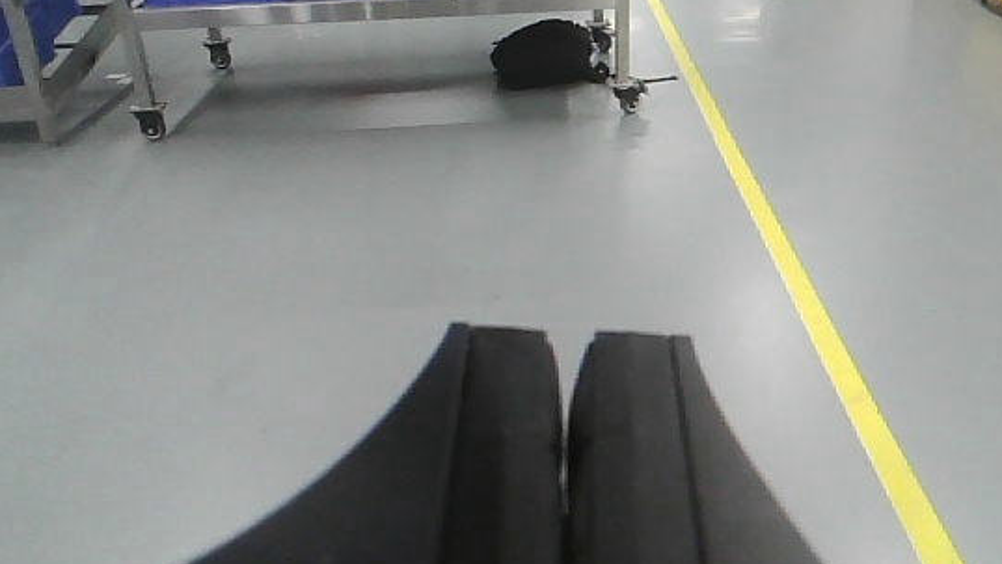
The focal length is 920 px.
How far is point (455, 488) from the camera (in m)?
0.087
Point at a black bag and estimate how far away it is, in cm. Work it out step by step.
Location: (546, 54)
Endpoints: (490, 59), (592, 48)
Size in pixels = √((592 - 490)² + (59 - 48)²) = 103 px
True size ≈ 33.0 cm
Depth = focal length · true size / size in pixels = 920 · 33.0 / 103 = 294.8 cm
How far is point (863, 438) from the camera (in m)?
1.426
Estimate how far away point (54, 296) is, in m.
1.881
